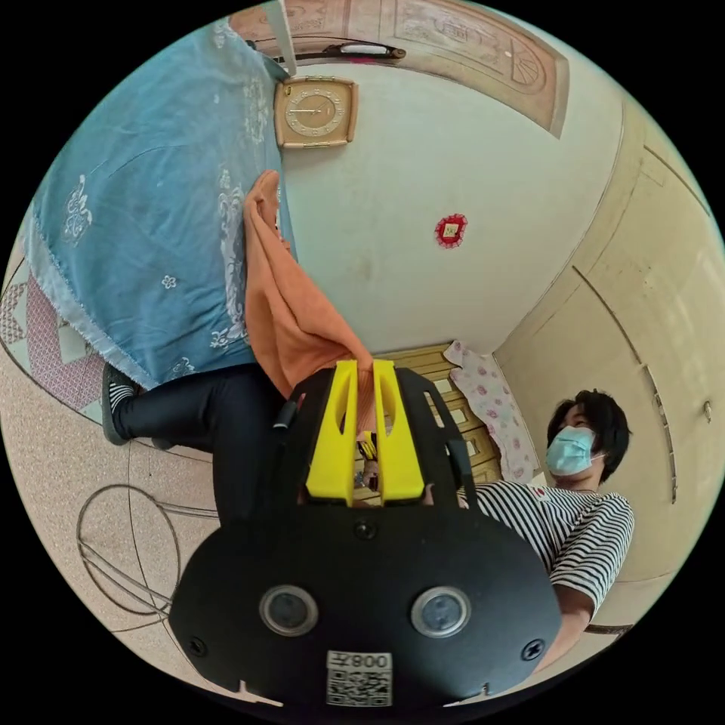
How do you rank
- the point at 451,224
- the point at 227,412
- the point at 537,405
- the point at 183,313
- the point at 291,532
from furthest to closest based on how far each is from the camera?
the point at 537,405 → the point at 451,224 → the point at 227,412 → the point at 183,313 → the point at 291,532

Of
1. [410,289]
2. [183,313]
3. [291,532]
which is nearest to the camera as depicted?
[291,532]

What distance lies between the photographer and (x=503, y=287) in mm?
2012

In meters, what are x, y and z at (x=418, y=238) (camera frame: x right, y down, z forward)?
(0.411, -0.993, 1.419)

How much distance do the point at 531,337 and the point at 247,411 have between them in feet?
11.380

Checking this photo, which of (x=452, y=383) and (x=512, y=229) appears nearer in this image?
(x=512, y=229)

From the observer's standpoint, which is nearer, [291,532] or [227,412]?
[291,532]

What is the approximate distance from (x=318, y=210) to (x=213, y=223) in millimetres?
1126

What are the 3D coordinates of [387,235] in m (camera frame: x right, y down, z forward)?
(0.165, -0.963, 1.361)

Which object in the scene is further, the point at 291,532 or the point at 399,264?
the point at 399,264

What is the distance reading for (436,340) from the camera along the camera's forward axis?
2.706 metres

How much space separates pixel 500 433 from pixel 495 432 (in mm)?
73

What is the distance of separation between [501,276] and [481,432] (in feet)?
5.730

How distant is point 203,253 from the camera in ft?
0.827

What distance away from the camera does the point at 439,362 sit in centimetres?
259.1

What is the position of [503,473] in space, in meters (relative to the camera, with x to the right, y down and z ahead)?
(1.507, 1.154, 1.848)

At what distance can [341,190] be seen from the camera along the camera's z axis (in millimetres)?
1022

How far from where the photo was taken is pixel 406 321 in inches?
89.04

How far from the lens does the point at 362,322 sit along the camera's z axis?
2146 millimetres

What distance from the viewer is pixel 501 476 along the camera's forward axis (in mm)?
1881

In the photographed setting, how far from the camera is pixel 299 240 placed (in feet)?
4.127

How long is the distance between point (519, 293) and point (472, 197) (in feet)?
5.106

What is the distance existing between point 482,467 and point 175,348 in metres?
2.608
